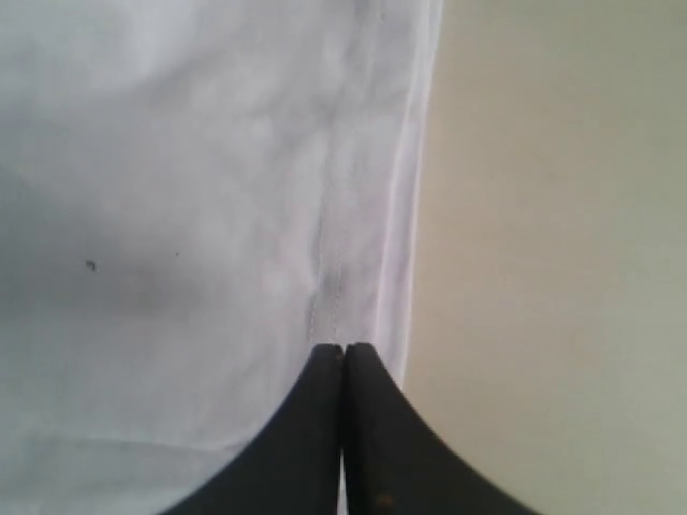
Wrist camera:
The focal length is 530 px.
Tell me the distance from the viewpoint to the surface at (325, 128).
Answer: 0.159 meters
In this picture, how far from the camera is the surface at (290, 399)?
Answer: 0.090 meters
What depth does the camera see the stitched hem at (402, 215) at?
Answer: 0.158 meters
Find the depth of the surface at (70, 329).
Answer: 0.161 meters
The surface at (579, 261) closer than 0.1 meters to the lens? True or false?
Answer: false
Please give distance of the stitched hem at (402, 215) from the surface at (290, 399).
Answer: 0.080 meters
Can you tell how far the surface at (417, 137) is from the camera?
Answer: 0.157 meters
